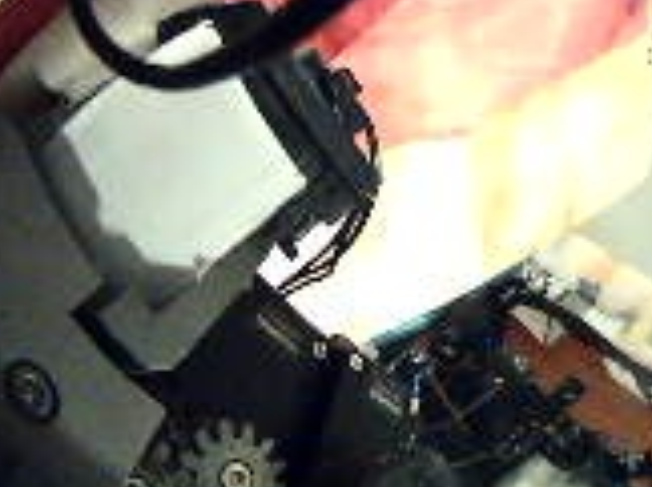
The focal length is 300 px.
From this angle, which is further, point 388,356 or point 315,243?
point 388,356

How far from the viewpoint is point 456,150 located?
0.919 feet

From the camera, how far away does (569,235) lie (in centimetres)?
44.2

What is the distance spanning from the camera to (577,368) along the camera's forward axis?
1.245 m

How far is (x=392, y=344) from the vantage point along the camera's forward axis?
546mm

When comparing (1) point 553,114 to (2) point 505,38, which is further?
(1) point 553,114

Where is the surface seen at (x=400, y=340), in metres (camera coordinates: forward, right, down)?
(0.546, 0.123, 0.177)

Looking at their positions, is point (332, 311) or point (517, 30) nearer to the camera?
point (517, 30)

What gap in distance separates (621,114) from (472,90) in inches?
14.04

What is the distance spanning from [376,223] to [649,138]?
2.090 feet

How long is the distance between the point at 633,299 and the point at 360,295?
1.348 ft

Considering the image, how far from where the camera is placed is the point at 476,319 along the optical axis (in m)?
0.573

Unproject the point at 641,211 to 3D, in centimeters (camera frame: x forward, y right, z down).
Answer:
(82.0, 126.7, -3.0)

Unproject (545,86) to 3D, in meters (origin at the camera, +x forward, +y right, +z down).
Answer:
(0.252, 0.245, -0.170)

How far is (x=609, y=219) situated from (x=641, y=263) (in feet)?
0.894

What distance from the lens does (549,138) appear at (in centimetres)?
30.1

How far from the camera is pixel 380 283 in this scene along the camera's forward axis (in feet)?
1.203

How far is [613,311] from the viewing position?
13.91 inches

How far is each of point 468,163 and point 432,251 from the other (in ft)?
0.389

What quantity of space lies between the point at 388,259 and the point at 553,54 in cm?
30.8

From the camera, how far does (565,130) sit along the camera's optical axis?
299 mm
